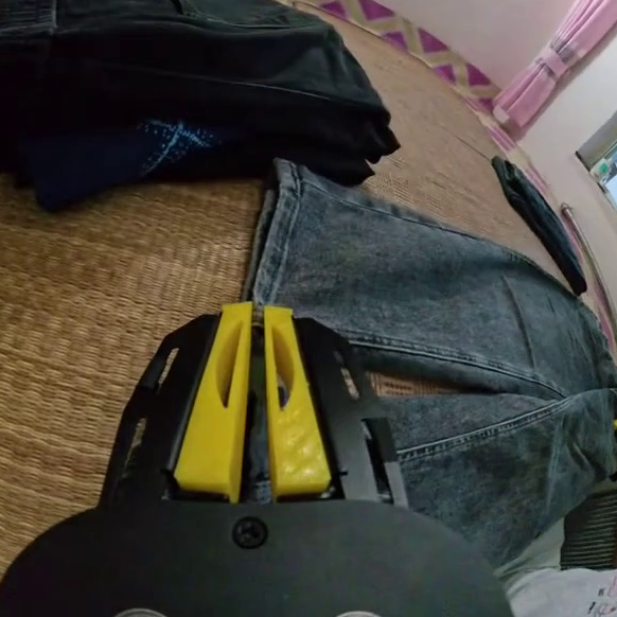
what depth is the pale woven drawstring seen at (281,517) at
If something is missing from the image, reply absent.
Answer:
absent
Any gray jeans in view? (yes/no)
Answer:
Yes.
